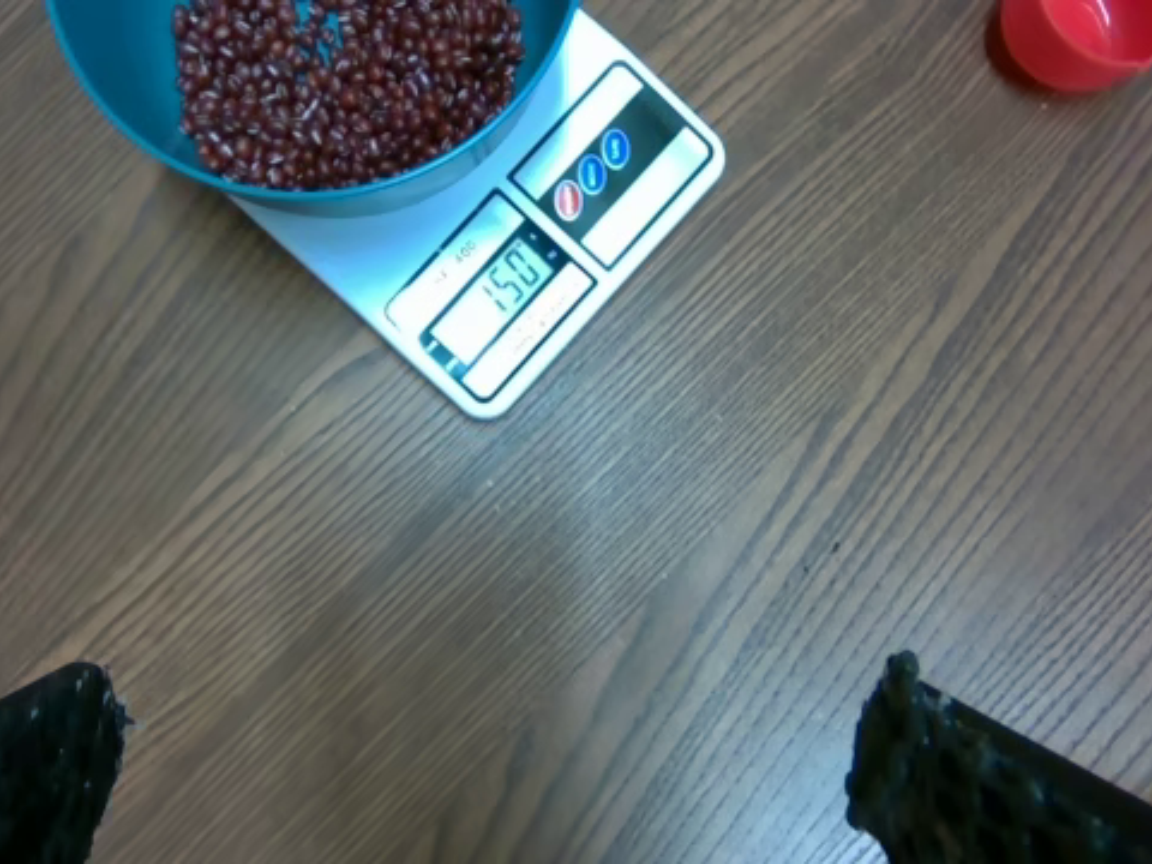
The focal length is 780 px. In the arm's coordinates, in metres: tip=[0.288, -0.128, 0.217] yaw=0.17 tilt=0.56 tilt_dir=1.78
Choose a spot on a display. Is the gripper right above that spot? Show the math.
Display: pixel (522, 272)
Going straight down, the gripper lands at: (512, 574)
Error right in the picture ≈ 0.003 m
Error up in the picture ≈ 0.121 m
Picture right, in the arm's axes = (cos(yaw), sin(yaw)) = (cos(0.17), sin(0.17)) = (0.986, 0.169)
Picture up, in the arm's axes = (-sin(yaw), cos(yaw)) = (-0.169, 0.986)
Move = error right × picture right + error up × picture up = 0.003 × (0.986, 0.169) + 0.121 × (-0.169, 0.986) = (-0.017, 0.120) m
Goal = tip + move = (0.288, -0.128) + (-0.017, 0.120) = (0.271, -0.008) m
Distance to move = √((-0.017)² + 0.120²) = 0.121 m
Lined up (within 0.02 m)? 0.121 ≥ 0.02, so no
